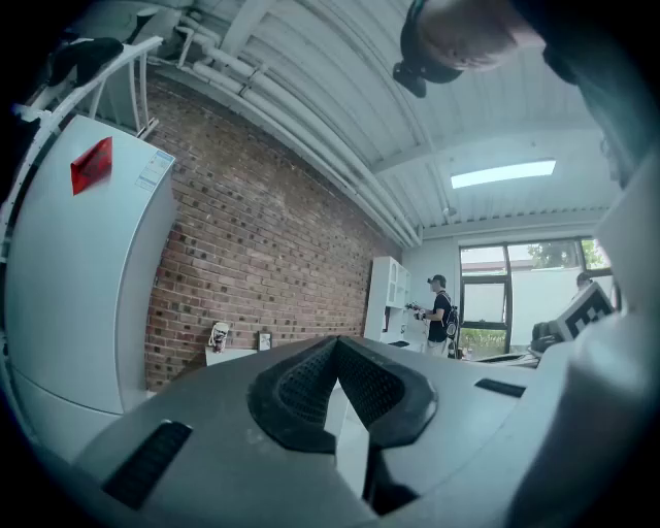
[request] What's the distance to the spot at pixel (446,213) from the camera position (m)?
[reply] 1.74 meters
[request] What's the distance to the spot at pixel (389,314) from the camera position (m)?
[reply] 2.30 meters
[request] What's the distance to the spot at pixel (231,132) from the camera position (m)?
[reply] 0.88 meters
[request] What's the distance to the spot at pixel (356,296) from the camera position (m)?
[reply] 1.89 meters
